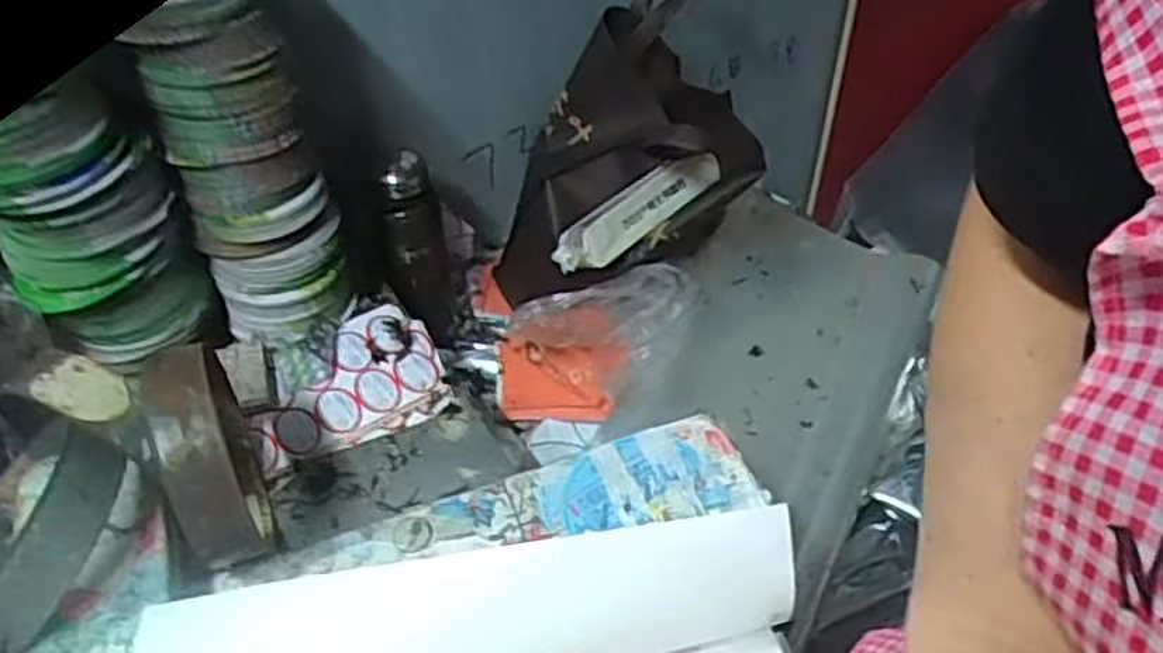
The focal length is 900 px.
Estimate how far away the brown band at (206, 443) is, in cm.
74.0
